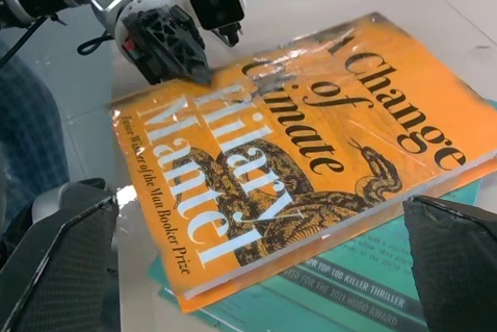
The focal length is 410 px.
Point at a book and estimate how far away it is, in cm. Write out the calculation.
Pixel: (263, 167)
Edges: (144, 211), (460, 80)
Size in the image = sqrt((460 - 144)**2 + (211 - 80)**2) = 342 px
Physical size ~ 26.0 cm
Distance = focal length * physical size / size in the image = 410 * 26.0 / 342 = 31.2 cm
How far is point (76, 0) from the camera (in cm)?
39.6
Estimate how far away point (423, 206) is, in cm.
9.2
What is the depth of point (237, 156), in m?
0.300
